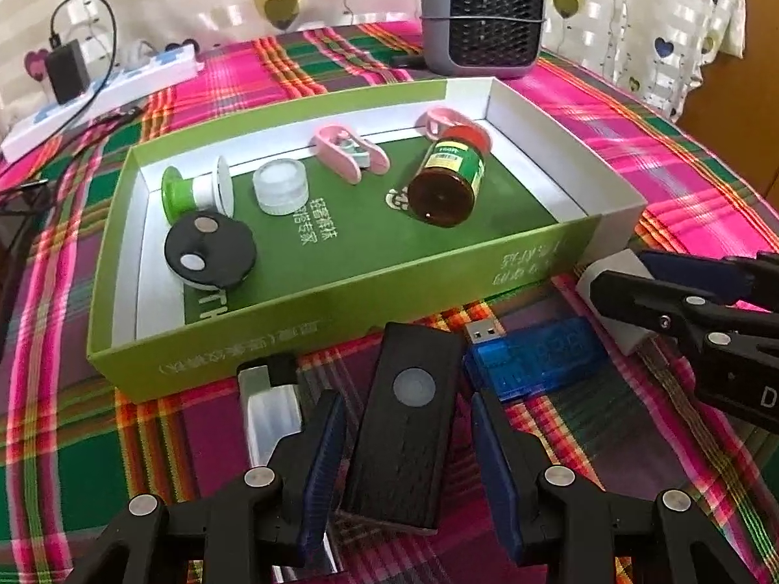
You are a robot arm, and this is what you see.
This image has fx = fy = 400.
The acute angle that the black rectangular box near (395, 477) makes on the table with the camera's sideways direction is 78°.
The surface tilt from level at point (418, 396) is 2°.
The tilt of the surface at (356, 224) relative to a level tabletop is 1°.
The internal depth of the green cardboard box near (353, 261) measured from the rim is 34mm.
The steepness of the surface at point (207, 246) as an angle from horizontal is 29°.
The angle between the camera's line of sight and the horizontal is 51°.
